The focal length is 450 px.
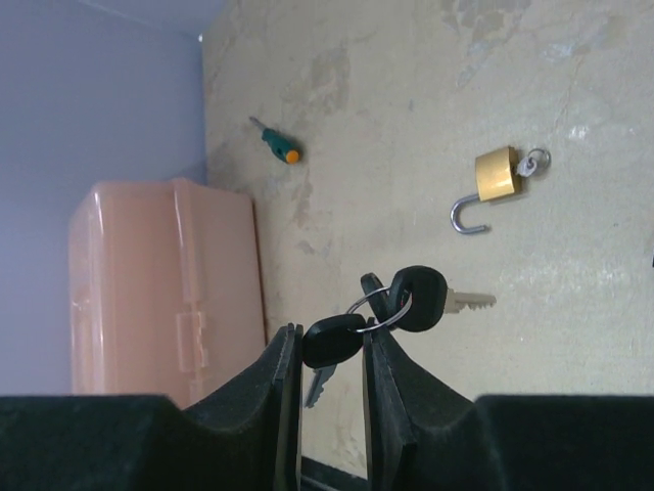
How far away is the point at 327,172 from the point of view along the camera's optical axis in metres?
0.524

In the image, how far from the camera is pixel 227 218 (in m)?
0.615

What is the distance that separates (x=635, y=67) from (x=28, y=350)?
2.502 ft

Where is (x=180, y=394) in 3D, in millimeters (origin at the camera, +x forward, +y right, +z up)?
(527, -173, -176)

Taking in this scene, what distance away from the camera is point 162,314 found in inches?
21.10

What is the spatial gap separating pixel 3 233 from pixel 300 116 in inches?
17.91

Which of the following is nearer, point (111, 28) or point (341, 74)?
point (341, 74)

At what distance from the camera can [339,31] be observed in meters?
0.513

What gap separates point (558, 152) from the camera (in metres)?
0.314

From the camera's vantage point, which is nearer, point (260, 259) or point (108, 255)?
point (108, 255)

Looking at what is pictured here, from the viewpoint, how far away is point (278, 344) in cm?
12.3

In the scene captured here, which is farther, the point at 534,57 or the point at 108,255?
the point at 108,255

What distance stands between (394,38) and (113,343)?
446 millimetres

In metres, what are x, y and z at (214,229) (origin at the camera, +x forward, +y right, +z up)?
(0.595, -0.149, 0.021)

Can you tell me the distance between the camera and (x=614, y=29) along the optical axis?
0.937 feet

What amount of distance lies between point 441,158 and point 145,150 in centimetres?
57.3

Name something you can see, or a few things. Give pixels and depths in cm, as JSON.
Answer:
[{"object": "open brass padlock", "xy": [496, 176], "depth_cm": 33.7}]

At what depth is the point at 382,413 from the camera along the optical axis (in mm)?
94
